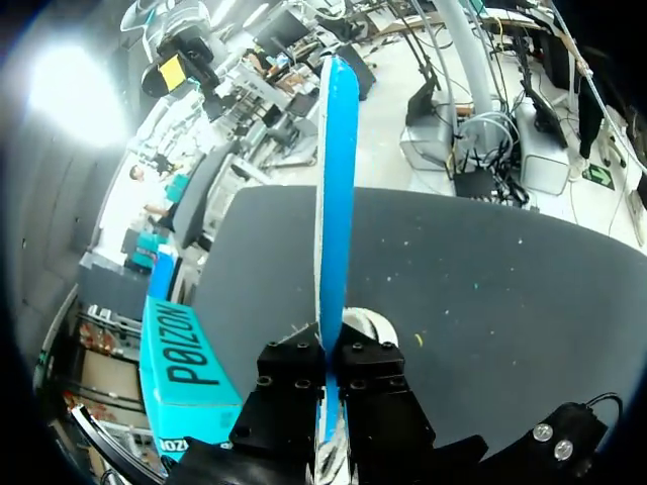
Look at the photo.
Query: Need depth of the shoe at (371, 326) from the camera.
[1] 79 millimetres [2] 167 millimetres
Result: 2
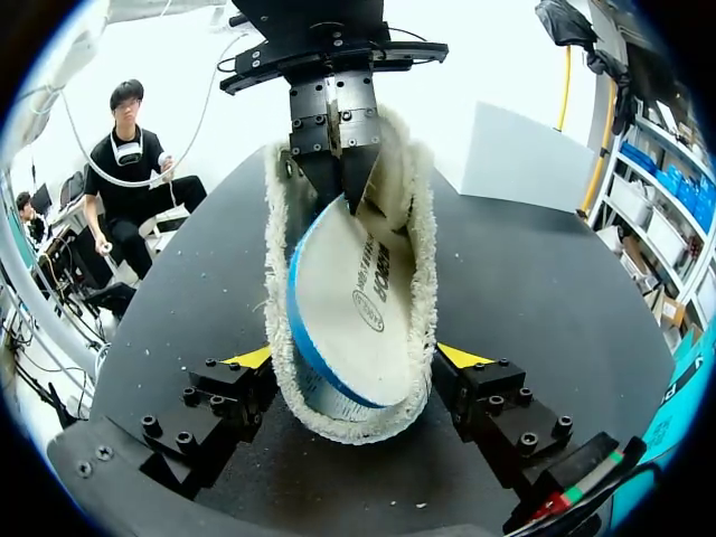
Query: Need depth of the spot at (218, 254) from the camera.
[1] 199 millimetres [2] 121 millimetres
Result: 1
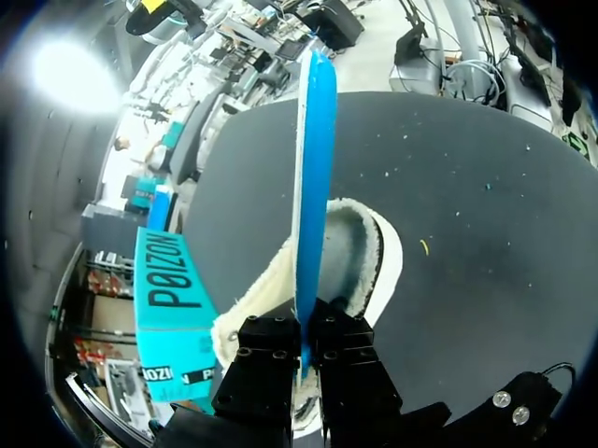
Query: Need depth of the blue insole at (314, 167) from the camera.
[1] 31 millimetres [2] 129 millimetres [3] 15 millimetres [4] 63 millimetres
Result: 4
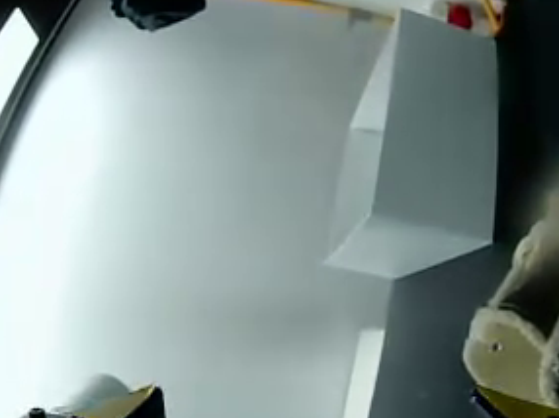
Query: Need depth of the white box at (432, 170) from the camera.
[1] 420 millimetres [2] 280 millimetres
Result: 1
